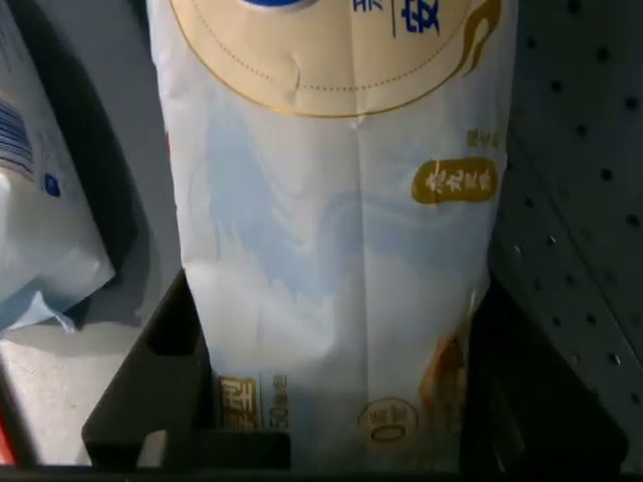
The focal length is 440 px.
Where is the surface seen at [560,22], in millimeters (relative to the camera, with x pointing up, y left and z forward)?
(101, -109, 213)

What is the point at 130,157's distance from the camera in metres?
0.236

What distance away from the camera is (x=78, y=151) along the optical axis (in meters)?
0.232

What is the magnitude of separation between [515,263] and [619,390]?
89 mm

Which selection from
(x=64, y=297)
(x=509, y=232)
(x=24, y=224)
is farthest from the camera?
(x=509, y=232)

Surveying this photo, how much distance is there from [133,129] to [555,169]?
228mm

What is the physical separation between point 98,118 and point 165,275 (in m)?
0.095

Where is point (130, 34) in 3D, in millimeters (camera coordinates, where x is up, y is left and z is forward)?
(118, 109, 245)

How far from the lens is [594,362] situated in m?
0.273

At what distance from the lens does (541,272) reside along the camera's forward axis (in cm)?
27.5

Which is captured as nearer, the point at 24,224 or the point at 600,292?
the point at 24,224

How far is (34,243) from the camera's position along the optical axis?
5.64 inches

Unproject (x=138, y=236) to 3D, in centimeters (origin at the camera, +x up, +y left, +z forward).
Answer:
(0.2, 9.8, 23.0)

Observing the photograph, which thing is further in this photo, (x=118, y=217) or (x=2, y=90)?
(x=118, y=217)

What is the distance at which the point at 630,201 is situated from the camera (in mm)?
222

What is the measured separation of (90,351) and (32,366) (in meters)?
0.027

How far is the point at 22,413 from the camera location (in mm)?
202

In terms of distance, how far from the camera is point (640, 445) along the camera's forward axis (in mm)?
270

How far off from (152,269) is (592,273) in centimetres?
23.6

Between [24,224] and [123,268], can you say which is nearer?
[24,224]

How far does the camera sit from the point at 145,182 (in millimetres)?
235

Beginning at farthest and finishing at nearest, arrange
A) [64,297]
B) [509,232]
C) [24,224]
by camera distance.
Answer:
[509,232]
[64,297]
[24,224]

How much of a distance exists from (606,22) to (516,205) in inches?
4.05
